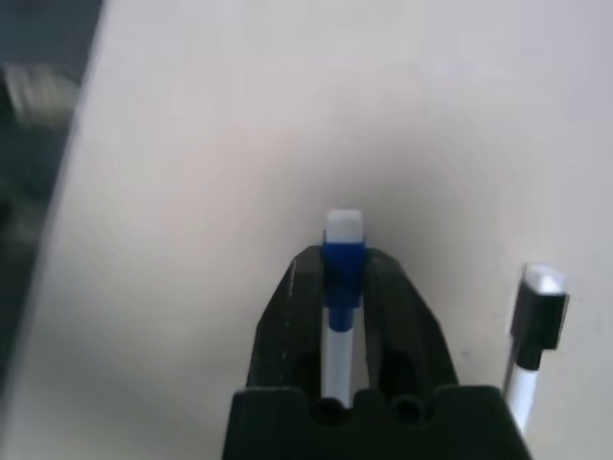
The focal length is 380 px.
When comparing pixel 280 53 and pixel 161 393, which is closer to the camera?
pixel 280 53

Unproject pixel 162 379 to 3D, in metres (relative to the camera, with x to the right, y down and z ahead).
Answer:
(-0.061, 0.067, 0.167)

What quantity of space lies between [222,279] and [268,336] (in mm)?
72

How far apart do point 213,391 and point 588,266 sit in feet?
0.535

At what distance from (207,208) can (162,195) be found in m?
0.018

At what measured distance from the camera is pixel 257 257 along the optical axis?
0.150m

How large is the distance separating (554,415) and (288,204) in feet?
0.489

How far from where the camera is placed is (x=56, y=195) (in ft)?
0.478

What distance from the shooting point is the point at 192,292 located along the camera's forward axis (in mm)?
155

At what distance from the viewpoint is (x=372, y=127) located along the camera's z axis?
13.5cm

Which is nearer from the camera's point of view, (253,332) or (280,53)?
(280,53)

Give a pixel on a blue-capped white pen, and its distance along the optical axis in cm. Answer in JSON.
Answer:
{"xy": [342, 251], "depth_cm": 12.0}

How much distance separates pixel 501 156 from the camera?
13.6cm

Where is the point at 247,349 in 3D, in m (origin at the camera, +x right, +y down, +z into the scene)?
(-0.023, 0.052, 0.162)

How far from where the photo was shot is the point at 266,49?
129 millimetres

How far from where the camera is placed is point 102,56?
13.1 cm

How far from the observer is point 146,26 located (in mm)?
128
